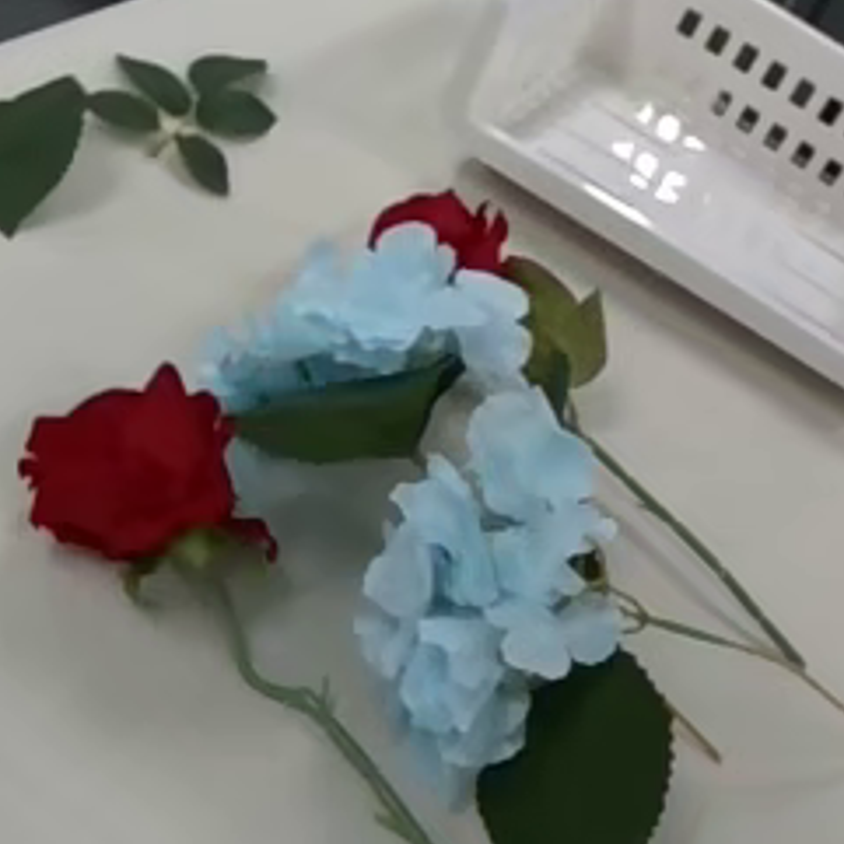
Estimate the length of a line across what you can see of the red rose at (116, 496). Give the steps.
True span ~ 7.4 cm
Endpoints: (37, 524), (225, 458)
Apparent span = sqrt((225 - 37)**2 + (524 - 458)**2) = 199 px
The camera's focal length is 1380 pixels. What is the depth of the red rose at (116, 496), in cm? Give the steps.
Distance from the camera = focal length * true span / apparent span = 1380 * 7.4 / 199 = 51.3 cm
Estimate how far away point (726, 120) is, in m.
1.052
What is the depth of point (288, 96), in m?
0.848
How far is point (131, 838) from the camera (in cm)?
46.5
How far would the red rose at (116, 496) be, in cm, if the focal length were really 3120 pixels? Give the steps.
Distance from the camera = focal length * true span / apparent span = 3120 * 7.4 / 199 = 116.0 cm
